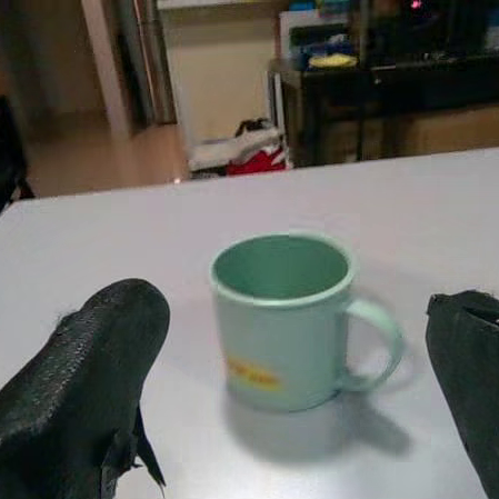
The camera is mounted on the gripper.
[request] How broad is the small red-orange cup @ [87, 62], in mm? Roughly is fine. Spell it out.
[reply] Can't see any small red-orange cup.
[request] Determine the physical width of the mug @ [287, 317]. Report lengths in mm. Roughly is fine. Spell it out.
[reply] Eighty-eight millimetres.
